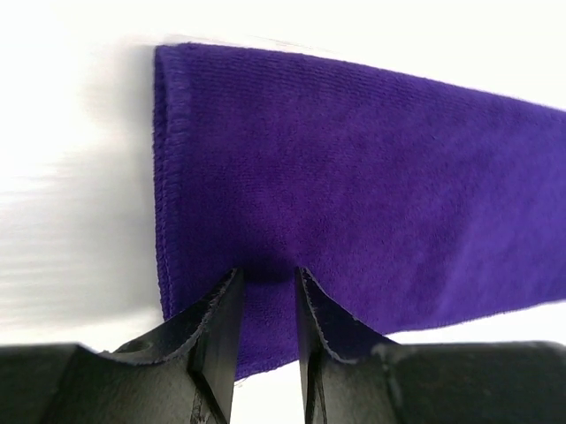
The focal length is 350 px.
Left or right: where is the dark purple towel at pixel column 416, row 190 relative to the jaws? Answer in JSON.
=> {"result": "right"}
